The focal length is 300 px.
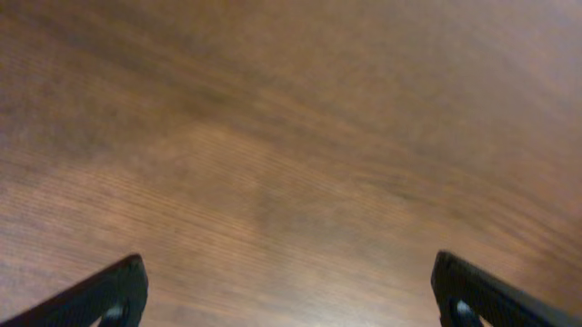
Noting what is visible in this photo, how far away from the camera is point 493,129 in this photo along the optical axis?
0.261 meters

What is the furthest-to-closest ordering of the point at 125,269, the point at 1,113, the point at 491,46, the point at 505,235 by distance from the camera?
the point at 491,46
the point at 505,235
the point at 1,113
the point at 125,269

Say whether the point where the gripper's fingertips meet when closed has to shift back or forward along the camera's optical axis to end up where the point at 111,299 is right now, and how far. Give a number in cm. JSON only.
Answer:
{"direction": "back", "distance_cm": 1.9}

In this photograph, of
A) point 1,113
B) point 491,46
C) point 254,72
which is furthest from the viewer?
point 491,46

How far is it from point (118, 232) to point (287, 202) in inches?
3.59

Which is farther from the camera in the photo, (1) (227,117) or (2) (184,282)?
(1) (227,117)

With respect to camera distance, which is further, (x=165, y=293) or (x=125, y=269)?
(x=165, y=293)

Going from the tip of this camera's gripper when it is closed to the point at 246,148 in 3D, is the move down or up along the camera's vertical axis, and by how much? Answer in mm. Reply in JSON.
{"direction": "up", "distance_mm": 43}

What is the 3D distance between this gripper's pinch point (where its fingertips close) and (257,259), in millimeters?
79

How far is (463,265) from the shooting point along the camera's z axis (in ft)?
0.263

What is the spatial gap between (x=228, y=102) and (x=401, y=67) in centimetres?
14.1

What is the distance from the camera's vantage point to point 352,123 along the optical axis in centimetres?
20.6

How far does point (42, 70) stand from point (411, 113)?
0.232 metres

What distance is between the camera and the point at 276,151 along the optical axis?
0.600 feet

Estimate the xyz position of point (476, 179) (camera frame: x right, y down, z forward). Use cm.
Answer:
(15.3, 1.3, 24.4)

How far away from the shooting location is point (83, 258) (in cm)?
13.9

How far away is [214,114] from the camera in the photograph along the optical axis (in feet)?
0.564

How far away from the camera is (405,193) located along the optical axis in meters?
0.214

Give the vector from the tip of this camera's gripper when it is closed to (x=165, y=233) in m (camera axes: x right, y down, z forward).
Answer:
(-0.065, 0.003, 0.059)

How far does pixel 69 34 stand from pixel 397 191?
218 millimetres

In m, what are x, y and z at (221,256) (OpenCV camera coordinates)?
(-0.039, 0.051, 0.162)

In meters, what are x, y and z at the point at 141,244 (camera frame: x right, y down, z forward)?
(-0.077, 0.041, 0.149)

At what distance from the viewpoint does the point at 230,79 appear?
0.587 ft

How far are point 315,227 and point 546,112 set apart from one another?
28.0cm

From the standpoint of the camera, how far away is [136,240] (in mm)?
149

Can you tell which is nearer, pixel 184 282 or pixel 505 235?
pixel 184 282

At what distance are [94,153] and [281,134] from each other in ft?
0.332
